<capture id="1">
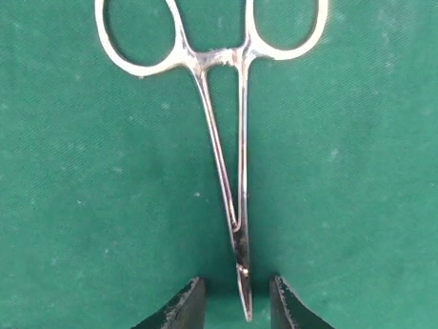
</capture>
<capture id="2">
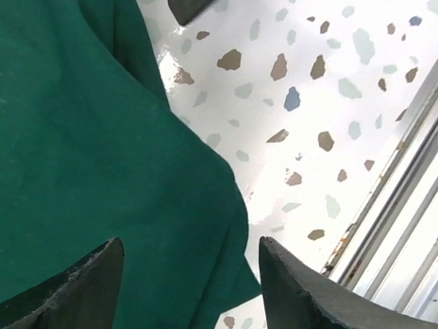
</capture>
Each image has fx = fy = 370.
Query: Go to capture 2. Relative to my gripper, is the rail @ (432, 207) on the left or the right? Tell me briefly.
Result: Should be right.
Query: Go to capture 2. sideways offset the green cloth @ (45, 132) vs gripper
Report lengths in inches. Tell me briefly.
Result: Close to 3.5in left.
